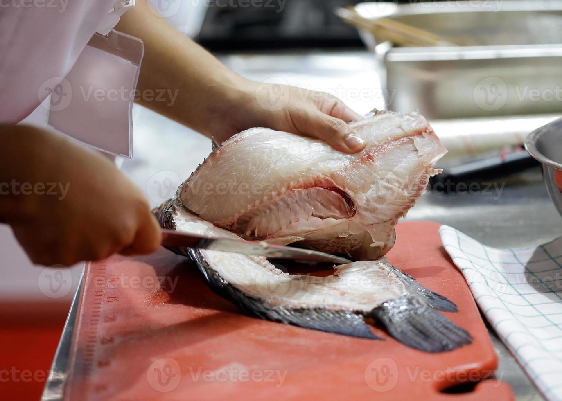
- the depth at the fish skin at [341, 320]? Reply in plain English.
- Approximately 75.4 cm.
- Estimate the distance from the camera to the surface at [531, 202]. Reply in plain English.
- Somewhere near 104.2 cm.
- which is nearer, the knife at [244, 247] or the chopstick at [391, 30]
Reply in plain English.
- The knife, I think.
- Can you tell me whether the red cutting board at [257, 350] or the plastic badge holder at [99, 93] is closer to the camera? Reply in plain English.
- Looks like the red cutting board.
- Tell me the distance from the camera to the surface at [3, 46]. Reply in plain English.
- Somewhere near 77.9 cm.
